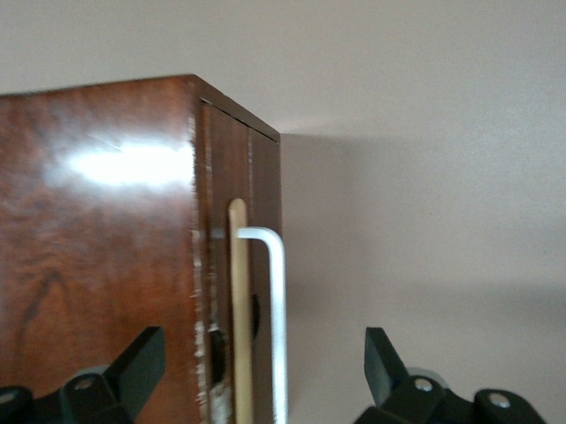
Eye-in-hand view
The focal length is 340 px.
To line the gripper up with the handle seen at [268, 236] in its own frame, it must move 4.1 centimetres up.
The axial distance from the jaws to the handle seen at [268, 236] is 7.7 centimetres.
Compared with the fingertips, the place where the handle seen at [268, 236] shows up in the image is higher.
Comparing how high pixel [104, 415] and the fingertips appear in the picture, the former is lower.
